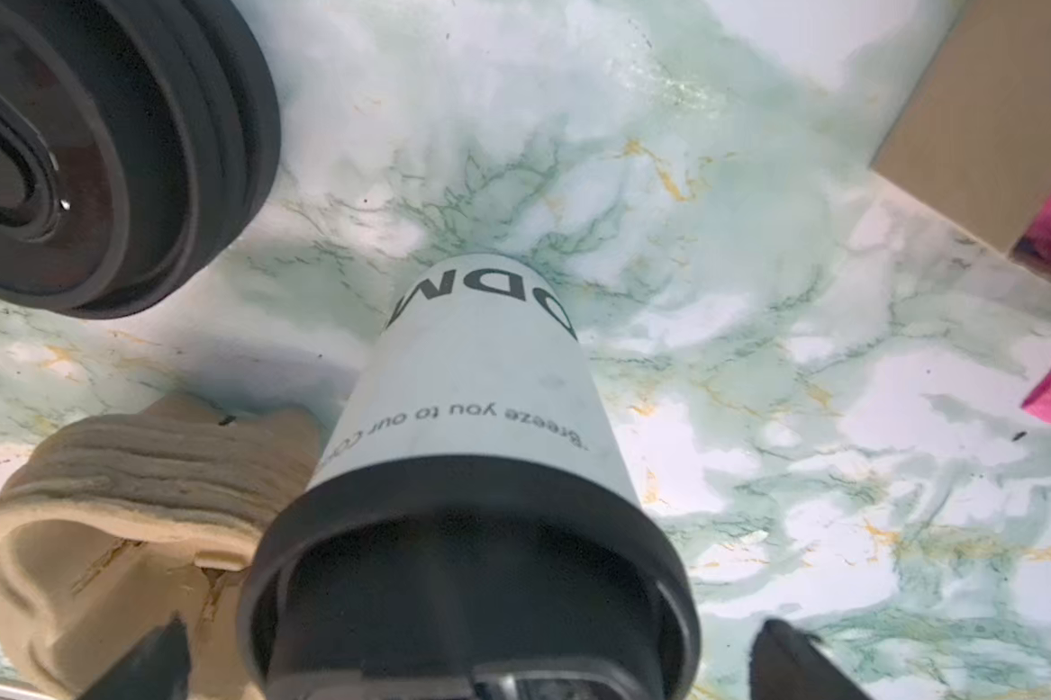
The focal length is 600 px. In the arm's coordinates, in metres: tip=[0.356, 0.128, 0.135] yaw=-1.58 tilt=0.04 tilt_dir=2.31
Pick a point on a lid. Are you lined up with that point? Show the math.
Lid: pixel (474, 649)
Going straight down, the gripper lands at: (458, 655)
Error right in the image ≈ 0.003 m
Error up in the image ≈ 0.013 m
Image right, in the arm's axes = (cos(yaw), sin(yaw)) = (cos(-1.58), sin(-1.58)) = (-0.009, -1.000)
Image up, in the arm's axes = (-sin(yaw), cos(yaw)) = (1.000, -0.009)
Move = error right × image right + error up × image up = 0.003 × (-0.009, -1.000) + 0.013 × (1.000, -0.009) = (0.013, -0.003) m
Target = tip + move = (0.356, 0.128) + (0.013, -0.003) = (0.369, 0.125) m
Distance to move = √(0.013² + (-0.003)²) = 0.013 m
Lined up (within 0.02 m)? 0.013 < 0.02, so yes
